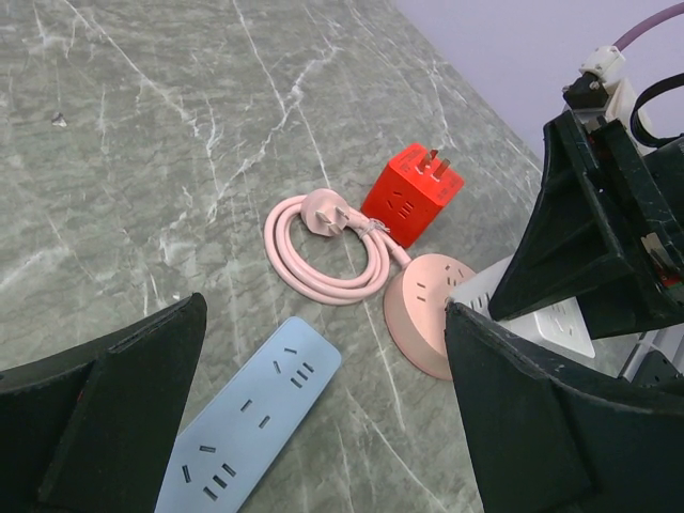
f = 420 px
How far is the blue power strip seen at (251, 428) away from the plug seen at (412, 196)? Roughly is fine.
22 cm

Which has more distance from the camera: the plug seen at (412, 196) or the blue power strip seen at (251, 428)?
The plug

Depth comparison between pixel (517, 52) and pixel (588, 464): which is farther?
Pixel (517, 52)

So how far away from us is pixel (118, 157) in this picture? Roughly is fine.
30 cm

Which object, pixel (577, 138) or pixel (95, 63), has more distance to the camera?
Pixel (95, 63)

